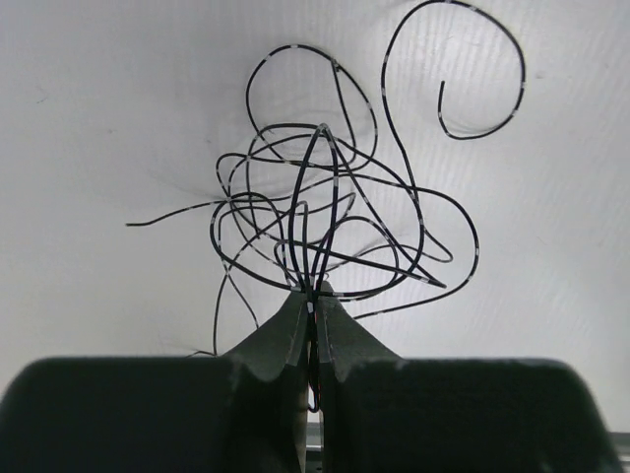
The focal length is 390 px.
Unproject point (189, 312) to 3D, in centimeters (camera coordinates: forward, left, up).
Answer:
(27.4, 9.1, -5.0)

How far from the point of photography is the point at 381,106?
19.0 cm

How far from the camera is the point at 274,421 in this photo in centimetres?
5.1

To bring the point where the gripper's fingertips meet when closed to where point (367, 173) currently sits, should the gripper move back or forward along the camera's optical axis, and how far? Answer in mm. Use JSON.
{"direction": "forward", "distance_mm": 61}

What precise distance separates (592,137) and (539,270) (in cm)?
8.8

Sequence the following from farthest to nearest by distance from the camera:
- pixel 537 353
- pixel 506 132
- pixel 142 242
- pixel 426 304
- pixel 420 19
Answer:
1. pixel 537 353
2. pixel 426 304
3. pixel 142 242
4. pixel 506 132
5. pixel 420 19

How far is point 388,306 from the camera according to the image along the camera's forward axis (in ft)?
0.879

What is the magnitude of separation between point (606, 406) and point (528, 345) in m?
0.125

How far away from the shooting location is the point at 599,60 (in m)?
0.177

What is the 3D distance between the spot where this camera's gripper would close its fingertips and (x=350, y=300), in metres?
0.117

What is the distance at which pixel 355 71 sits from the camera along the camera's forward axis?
18.1cm

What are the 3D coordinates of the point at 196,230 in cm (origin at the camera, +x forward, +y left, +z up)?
(23.3, 7.3, 0.8)

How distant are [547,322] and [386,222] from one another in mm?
152

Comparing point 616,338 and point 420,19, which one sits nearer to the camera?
point 420,19

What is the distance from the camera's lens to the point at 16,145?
20.6cm

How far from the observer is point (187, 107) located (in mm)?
192

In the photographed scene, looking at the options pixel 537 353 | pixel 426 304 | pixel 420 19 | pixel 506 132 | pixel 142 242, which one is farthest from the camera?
pixel 537 353

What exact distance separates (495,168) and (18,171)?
265 millimetres

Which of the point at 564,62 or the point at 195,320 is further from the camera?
the point at 195,320

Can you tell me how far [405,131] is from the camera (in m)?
0.197

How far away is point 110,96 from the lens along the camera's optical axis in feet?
0.622

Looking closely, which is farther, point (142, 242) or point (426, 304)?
point (426, 304)

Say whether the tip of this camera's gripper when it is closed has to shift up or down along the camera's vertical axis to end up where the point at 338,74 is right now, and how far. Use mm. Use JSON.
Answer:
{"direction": "up", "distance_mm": 97}

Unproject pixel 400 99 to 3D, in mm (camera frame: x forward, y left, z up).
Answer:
(188, -40, 70)

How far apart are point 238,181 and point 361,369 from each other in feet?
0.633

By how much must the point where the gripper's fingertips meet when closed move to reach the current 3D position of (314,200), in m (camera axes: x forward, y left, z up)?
(0.071, 0.000, 0.041)
